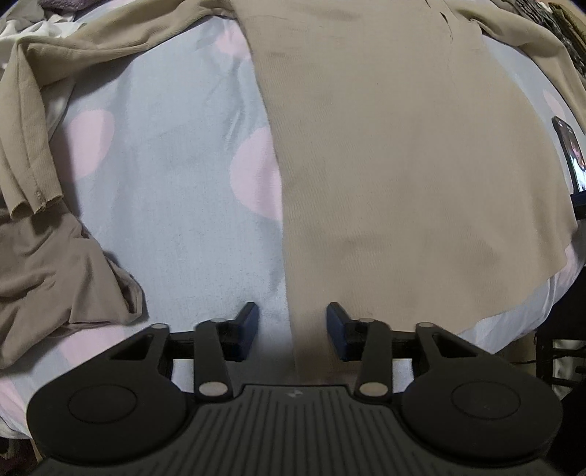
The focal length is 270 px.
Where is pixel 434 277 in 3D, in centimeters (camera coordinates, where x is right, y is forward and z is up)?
(9.9, 17.5, -2.2)

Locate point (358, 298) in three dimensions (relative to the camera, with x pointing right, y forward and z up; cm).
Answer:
(4.0, 16.8, -3.3)

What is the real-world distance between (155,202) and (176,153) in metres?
0.040

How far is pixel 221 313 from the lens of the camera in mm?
164

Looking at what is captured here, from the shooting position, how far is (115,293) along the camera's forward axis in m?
0.142

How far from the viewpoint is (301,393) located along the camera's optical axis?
0.061 m

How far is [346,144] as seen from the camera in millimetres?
187

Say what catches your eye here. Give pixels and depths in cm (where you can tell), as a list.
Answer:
- bed (175, 204): 17.6 cm
- crumpled brown garment (48, 267)

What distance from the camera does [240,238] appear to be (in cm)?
17.4

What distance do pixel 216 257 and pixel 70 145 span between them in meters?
0.184

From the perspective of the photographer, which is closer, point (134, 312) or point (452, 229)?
point (134, 312)

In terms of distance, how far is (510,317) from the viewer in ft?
0.607

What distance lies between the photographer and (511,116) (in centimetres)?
22.0

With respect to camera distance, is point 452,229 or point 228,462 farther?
point 452,229

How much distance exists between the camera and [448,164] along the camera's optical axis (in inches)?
7.62

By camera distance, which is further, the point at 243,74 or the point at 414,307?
the point at 243,74

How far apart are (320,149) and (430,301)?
0.133 m

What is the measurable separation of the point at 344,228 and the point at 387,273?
0.135 ft
